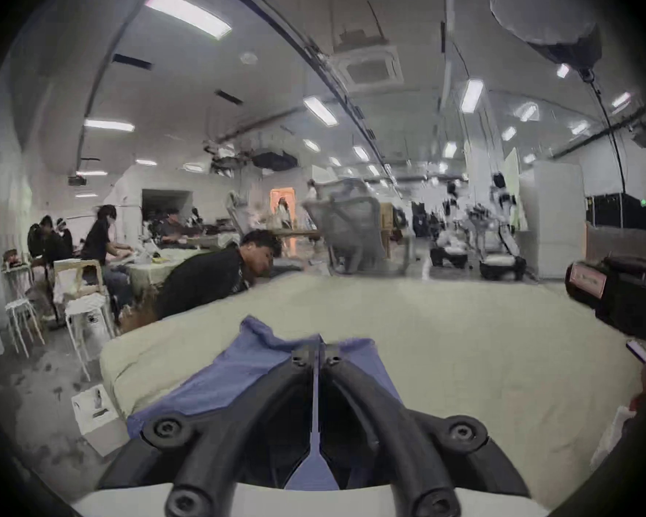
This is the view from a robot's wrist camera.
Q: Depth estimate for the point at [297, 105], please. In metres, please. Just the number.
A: 5.44
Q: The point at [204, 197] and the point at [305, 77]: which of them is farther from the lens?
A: point at [204, 197]
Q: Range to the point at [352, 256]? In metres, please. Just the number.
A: 1.22
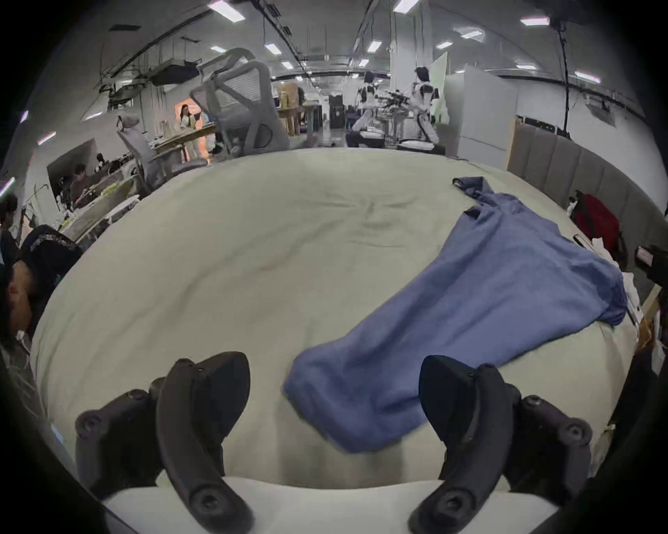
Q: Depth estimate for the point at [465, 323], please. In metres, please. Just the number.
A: 0.15
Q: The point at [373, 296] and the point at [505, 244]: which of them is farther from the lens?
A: point at [505, 244]
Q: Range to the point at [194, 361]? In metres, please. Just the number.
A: 0.13
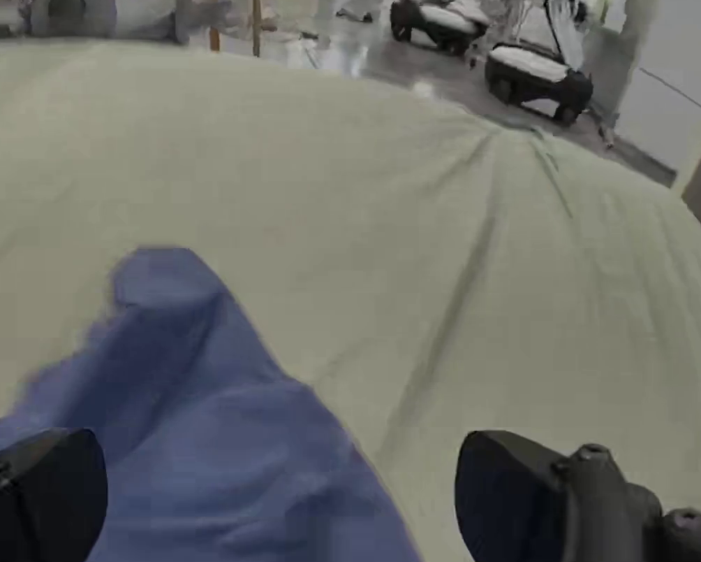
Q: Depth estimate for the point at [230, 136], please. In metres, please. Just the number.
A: 0.41
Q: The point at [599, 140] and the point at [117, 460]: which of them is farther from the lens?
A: point at [599, 140]
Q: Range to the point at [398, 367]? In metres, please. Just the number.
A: 0.26
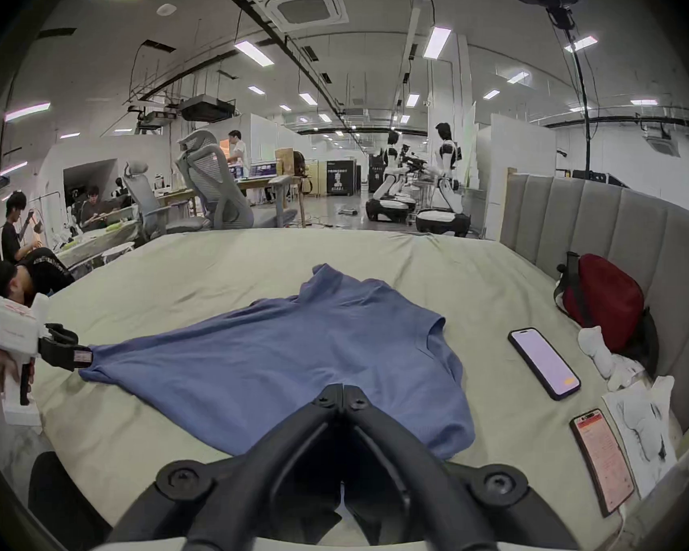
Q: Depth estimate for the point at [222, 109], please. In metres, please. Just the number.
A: 5.11
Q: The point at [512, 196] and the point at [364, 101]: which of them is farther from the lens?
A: point at [364, 101]
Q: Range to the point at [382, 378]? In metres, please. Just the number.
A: 0.24
